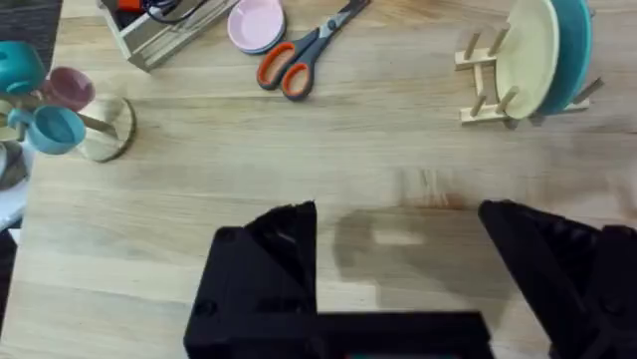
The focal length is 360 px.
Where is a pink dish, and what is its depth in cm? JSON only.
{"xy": [257, 23], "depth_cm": 49.0}
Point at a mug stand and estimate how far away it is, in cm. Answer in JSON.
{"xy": [98, 125], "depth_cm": 50.5}
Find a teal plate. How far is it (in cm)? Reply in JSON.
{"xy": [575, 50], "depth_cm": 30.4}
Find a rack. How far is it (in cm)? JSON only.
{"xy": [489, 95], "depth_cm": 40.8}
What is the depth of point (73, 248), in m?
0.514
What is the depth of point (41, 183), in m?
0.545
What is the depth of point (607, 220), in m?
0.371
